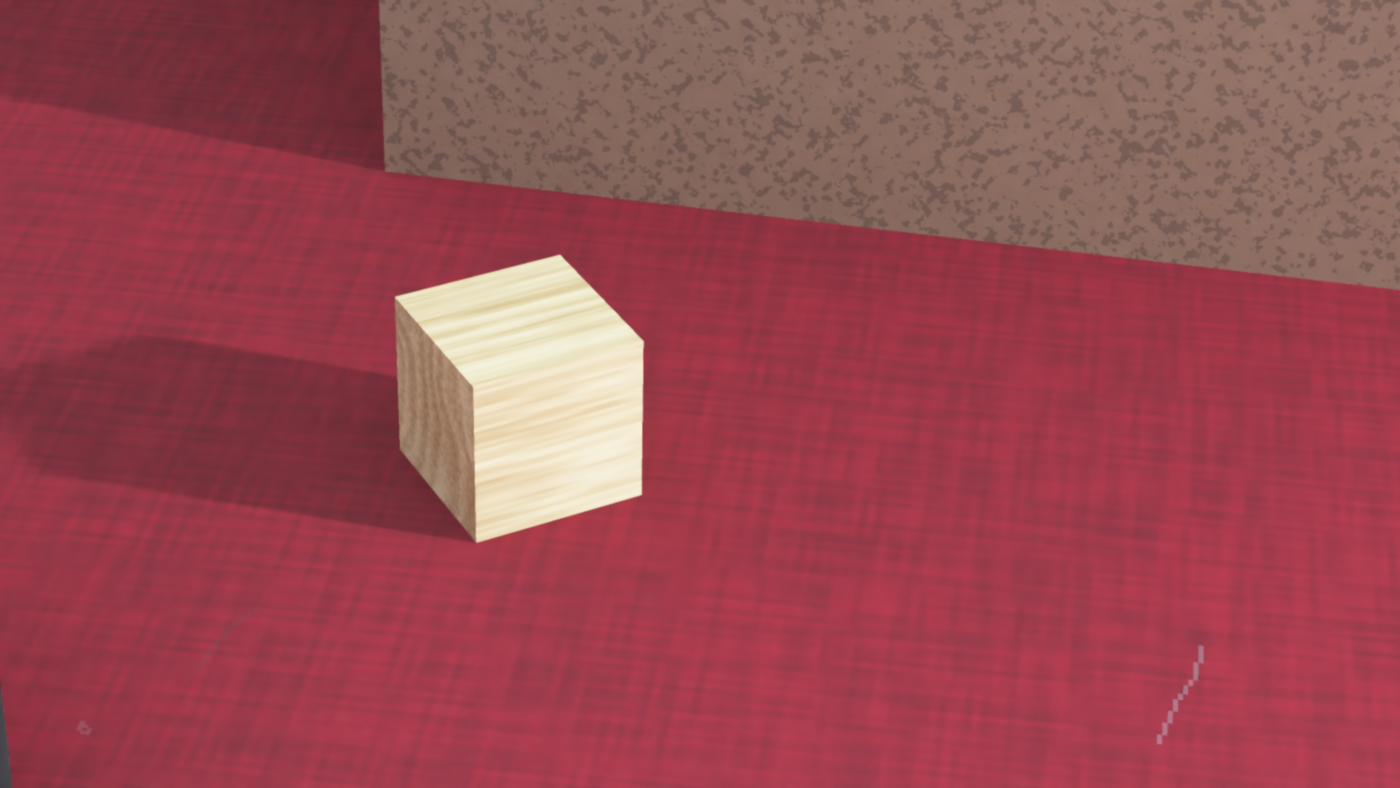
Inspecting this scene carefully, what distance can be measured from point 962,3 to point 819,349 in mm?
58

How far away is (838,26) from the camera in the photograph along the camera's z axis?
0.53 meters

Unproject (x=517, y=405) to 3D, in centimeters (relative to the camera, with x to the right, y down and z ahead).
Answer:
(-2.5, 0.2, 46.0)

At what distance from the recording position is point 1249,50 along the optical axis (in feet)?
1.69

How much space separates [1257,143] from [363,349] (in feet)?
0.47

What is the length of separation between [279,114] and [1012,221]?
128 millimetres

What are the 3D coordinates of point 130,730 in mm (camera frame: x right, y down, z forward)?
(-73, 43, 433)

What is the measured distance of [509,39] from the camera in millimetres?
538

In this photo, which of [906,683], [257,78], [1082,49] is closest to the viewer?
[906,683]

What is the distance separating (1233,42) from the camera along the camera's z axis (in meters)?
0.51

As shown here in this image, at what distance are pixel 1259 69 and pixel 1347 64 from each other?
13 millimetres

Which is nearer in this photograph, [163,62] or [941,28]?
[941,28]

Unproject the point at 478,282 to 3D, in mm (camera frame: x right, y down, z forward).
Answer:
(-31, -16, 477)

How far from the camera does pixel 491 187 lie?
1.811 ft

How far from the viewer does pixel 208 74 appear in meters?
0.58

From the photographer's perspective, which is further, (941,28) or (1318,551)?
(941,28)

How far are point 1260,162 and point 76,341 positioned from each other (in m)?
0.18

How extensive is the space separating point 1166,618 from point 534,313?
3.82 inches

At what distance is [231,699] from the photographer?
1.439 feet

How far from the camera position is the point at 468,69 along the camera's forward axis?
54.2cm

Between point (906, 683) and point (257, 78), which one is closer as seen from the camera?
point (906, 683)

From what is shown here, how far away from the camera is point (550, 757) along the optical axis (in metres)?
0.43

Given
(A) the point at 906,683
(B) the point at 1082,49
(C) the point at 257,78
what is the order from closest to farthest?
(A) the point at 906,683, (B) the point at 1082,49, (C) the point at 257,78
